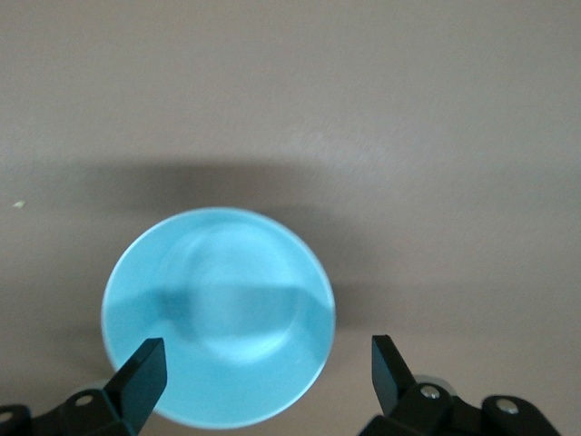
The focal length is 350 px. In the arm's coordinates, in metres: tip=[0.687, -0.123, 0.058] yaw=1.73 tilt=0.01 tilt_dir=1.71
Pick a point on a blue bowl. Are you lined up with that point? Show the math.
Blue bowl: pixel (221, 282)
Where the gripper would land: (273, 298)
Offset right in the image ~ -0.034 m
Offset up in the image ~ 0.011 m
Image right, in the arm's axes = (cos(yaw), sin(yaw)) = (cos(1.73), sin(1.73)) = (-0.159, 0.987)
Image up, in the arm's axes = (-sin(yaw), cos(yaw)) = (-0.987, -0.159)
Move = offset right * image right + offset up * image up = -0.034 * (-0.159, 0.987) + 0.011 * (-0.987, -0.159) = (-0.005, -0.035) m
New position = tip + move = (0.687, -0.123) + (-0.005, -0.035) = (0.682, -0.158) m
Distance to move = sqrt((-0.005)**2 + (-0.035)**2) = 0.035 m
Lined up (within 0.02 m)? 0.035 >= 0.02, so no
